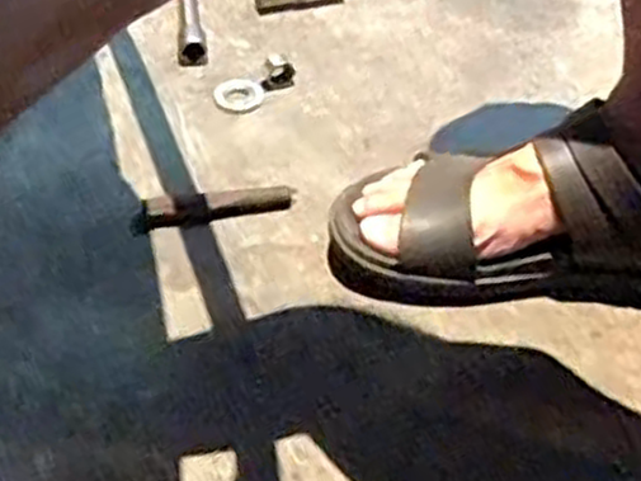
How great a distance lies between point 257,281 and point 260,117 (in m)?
0.164

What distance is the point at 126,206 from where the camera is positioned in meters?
0.642

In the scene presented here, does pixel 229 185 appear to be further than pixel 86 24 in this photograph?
Yes

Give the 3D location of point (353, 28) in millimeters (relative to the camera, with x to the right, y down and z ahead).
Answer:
(27, -178, 798)

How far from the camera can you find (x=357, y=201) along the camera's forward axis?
606 millimetres

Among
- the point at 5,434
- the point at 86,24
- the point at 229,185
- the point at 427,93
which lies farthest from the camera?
the point at 427,93

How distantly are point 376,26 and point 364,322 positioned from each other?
0.329m

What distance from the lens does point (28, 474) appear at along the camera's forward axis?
1.599 feet

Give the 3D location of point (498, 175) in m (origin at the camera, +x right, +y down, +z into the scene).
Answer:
(0.105, -0.039, 0.574)

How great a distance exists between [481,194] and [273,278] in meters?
0.137

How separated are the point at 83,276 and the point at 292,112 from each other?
0.706 feet

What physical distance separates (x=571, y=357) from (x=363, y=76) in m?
0.290

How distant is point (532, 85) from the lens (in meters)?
0.762

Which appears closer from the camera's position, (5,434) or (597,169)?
(5,434)

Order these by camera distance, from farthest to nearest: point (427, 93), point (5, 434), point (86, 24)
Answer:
point (427, 93) → point (5, 434) → point (86, 24)

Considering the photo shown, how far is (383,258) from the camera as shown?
0.576 metres

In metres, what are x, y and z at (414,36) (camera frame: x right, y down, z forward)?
(0.078, -0.171, 0.800)

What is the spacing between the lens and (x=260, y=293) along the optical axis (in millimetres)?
588

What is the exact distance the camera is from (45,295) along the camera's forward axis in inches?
22.63

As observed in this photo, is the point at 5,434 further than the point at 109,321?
No

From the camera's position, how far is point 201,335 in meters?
0.560

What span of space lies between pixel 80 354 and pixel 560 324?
0.948ft

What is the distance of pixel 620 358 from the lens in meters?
0.574
